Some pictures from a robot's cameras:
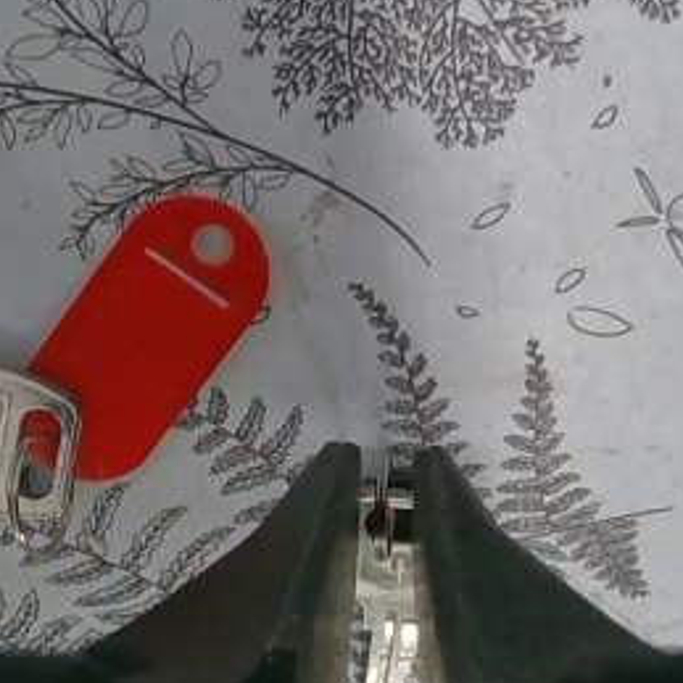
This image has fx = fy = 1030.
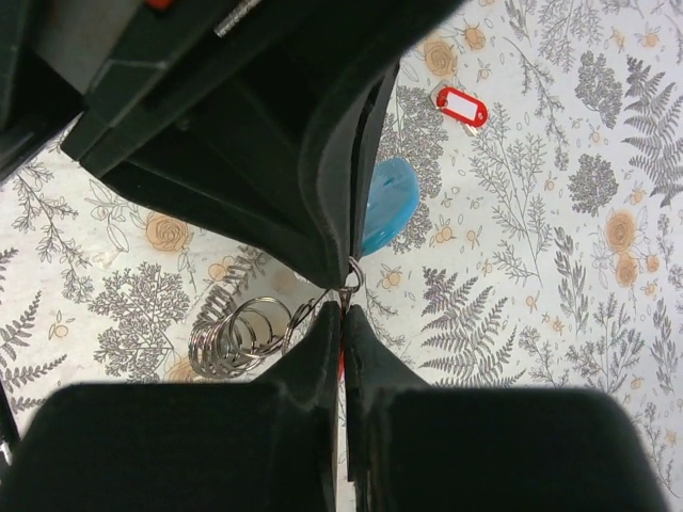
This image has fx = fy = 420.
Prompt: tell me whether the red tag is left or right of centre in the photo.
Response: Right

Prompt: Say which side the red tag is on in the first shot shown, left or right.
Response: Left

